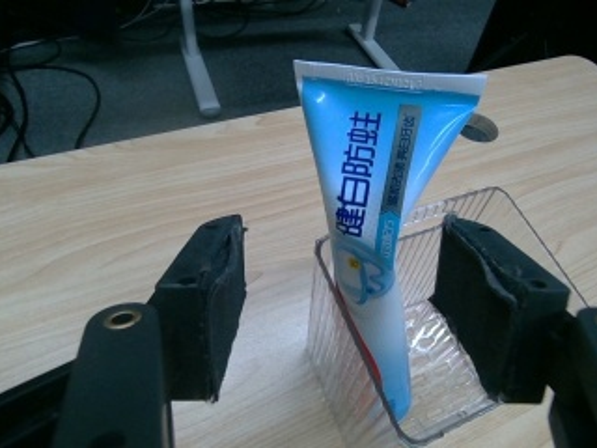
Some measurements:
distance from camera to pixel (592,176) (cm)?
approx. 39.5 centimeters
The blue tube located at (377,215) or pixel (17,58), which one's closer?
the blue tube located at (377,215)
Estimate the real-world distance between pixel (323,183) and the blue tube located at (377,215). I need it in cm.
approx. 2.2 centimeters
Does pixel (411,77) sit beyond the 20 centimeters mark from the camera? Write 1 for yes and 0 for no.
0
